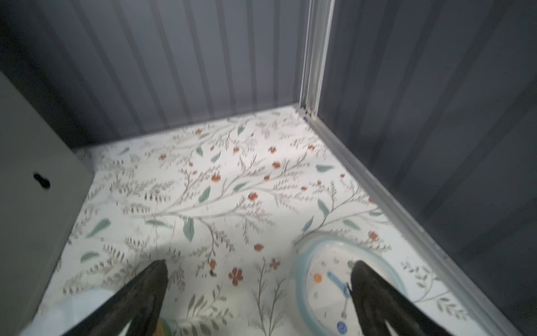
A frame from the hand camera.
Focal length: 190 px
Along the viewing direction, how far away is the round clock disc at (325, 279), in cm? about 18.1 cm
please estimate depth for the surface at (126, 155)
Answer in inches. about 14.9 in
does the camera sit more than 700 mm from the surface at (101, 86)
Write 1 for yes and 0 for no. 0
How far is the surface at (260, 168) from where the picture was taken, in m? about 0.330 m
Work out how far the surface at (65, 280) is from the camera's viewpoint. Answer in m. about 0.221 m
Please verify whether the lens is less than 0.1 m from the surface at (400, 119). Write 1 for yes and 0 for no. 0
